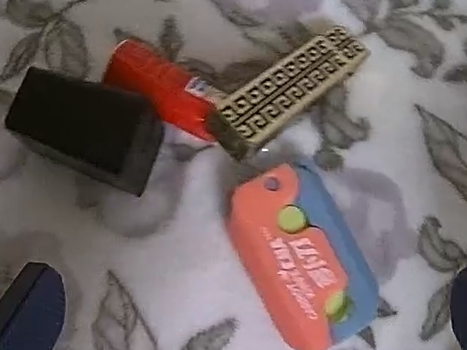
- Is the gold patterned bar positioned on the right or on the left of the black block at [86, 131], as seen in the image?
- Right
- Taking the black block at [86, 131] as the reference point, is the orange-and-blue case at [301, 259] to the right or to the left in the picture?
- Right
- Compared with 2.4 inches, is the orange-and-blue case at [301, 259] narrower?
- Yes
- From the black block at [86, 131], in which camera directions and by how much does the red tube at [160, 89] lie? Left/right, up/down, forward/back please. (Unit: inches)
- Right 1 inch, up 1 inch, forward 1 inch
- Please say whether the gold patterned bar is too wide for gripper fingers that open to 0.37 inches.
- Yes
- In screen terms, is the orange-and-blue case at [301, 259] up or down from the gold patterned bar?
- Down
